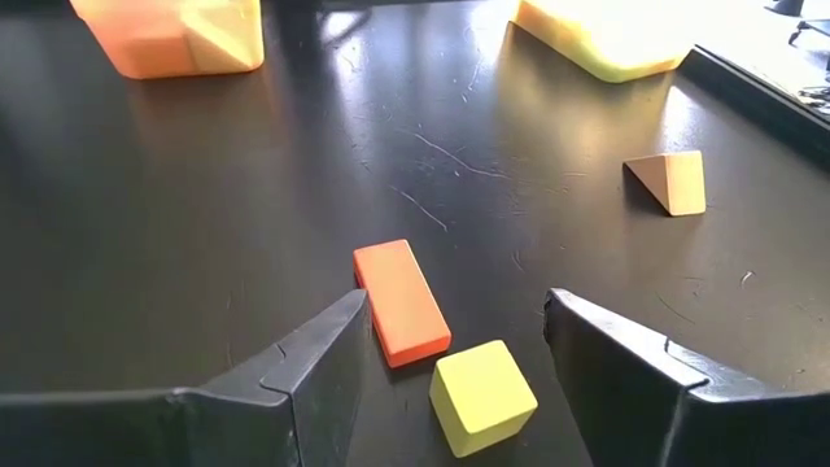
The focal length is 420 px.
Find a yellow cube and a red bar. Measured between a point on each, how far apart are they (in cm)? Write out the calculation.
Yellow cube: pixel (483, 395), depth ≈ 15.4 cm
Red bar: pixel (403, 301), depth ≈ 19.8 cm
Gap across the image ≈ 4.1 cm
Depth gap = 19.8 - 15.4 = 4.4 cm
Straight-line distance = √(gap across the image² + depth gap²) = √(4.1² + 4.4²) = 6.0 cm
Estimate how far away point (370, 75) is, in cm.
37.3
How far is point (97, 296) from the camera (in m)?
0.203
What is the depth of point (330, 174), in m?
0.279
